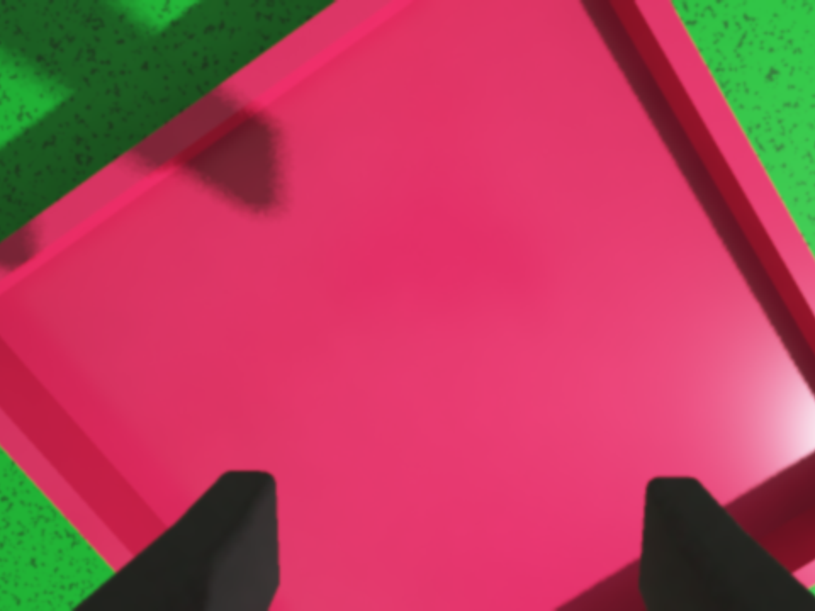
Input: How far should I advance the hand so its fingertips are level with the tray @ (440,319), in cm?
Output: approximately 9.8 cm
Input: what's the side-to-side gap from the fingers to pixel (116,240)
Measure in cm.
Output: left by 9.7 cm
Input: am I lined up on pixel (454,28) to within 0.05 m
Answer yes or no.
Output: no
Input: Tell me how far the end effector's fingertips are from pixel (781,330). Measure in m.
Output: approximately 0.140 m
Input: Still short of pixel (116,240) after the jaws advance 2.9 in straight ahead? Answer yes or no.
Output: yes
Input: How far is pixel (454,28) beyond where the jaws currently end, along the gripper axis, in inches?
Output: approximately 3.8 in
